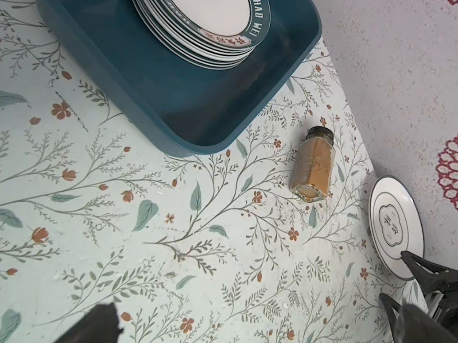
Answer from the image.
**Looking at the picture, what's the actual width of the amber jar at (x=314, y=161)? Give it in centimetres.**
The amber jar at (x=314, y=161): about 5.4 centimetres.

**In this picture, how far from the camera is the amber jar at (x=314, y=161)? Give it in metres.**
Approximately 0.433 metres.

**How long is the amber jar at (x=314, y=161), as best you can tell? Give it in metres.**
Probably 0.114 metres.

